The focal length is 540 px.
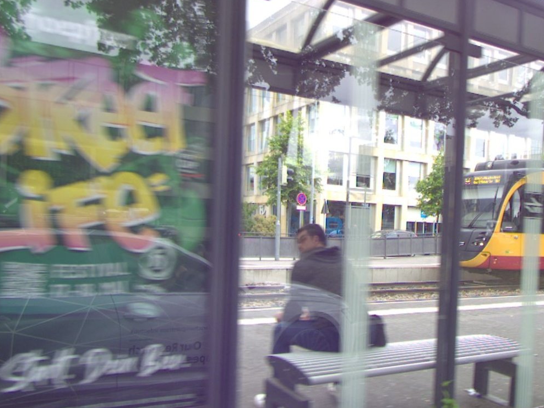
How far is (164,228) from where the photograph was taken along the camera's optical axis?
88.6 inches

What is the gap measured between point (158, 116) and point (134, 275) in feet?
2.05

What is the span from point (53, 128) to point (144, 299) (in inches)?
28.3

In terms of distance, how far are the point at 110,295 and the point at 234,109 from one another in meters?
0.91

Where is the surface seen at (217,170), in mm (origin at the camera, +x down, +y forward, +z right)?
(-130, 2290, -226)

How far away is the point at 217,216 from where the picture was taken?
2.34 meters

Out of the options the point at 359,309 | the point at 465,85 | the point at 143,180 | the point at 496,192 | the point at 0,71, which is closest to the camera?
the point at 0,71

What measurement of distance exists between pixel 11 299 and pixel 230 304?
82cm

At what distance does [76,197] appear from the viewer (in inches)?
83.2

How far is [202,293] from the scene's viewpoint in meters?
2.30

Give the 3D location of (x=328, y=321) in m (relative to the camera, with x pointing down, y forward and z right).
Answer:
(0.66, 3.12, 0.33)

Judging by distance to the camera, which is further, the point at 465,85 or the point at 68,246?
the point at 465,85

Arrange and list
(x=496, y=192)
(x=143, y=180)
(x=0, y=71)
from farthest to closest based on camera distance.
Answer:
(x=496, y=192), (x=143, y=180), (x=0, y=71)

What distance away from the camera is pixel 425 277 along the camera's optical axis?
16316 millimetres

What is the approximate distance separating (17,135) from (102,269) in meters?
0.56

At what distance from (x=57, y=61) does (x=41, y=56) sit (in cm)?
6

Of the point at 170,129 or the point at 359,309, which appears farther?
the point at 359,309

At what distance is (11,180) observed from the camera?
202 centimetres

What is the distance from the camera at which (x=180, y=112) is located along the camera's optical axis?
2280 mm

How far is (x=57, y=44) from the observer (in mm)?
2062

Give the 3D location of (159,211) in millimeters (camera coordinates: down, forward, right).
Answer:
(33, 2234, -458)

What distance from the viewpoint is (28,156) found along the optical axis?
2.05 meters

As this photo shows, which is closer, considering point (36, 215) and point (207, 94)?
point (36, 215)
